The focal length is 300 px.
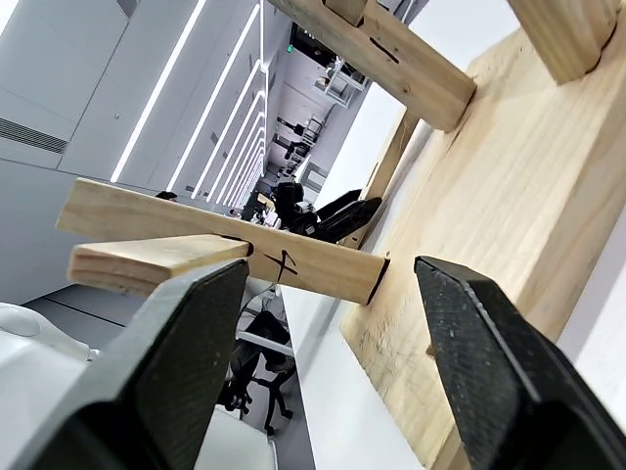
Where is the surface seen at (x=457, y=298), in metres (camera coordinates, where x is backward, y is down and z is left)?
(-0.072, 0.012, -0.032)

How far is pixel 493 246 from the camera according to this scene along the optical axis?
13.6 cm

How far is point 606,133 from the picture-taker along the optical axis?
0.369 ft

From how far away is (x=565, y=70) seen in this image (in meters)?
0.13

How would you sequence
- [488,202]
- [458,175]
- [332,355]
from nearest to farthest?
[488,202]
[458,175]
[332,355]

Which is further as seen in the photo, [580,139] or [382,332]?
[382,332]

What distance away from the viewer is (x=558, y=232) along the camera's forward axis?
0.371 ft

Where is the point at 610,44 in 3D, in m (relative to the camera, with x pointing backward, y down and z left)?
(-0.121, -0.088, -0.123)

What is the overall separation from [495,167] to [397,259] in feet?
0.28

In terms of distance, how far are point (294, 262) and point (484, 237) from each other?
0.424 feet

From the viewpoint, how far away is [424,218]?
0.21m

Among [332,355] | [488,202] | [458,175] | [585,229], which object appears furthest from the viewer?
[332,355]

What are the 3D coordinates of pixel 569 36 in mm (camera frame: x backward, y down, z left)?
(-123, -90, -104)

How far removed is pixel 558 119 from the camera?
13.5 cm

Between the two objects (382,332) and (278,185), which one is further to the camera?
(278,185)

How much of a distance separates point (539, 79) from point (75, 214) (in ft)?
0.99

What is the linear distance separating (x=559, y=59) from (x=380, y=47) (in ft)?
0.41

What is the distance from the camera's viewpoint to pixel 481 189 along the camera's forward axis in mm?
164

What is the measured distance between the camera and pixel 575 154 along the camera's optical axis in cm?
11.8

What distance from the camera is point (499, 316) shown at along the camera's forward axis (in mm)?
61

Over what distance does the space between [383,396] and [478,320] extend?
115 mm

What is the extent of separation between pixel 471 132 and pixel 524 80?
40 millimetres

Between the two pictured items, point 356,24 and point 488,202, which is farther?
point 356,24
